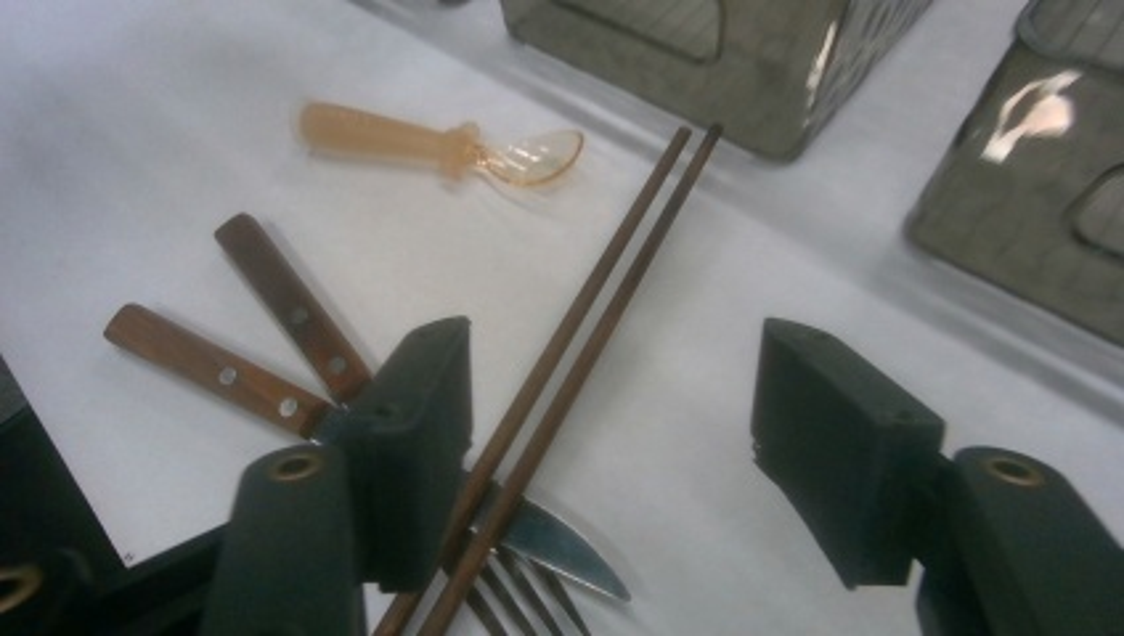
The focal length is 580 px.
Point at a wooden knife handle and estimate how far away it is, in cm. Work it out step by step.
Location: (141, 332)
Endpoints: (208, 387), (227, 350)
Apparent size = √((227 − 208)² + (387 − 350)²) = 42 px
Actual size ≈ 1.4 cm
Distance from the camera = focal length × actual size / apparent size = 580 × 1.4 / 42 = 19.3 cm
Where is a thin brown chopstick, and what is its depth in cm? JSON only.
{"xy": [473, 557], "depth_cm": 15.9}
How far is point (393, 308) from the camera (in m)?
0.208
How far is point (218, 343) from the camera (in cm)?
21.0
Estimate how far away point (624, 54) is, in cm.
22.7
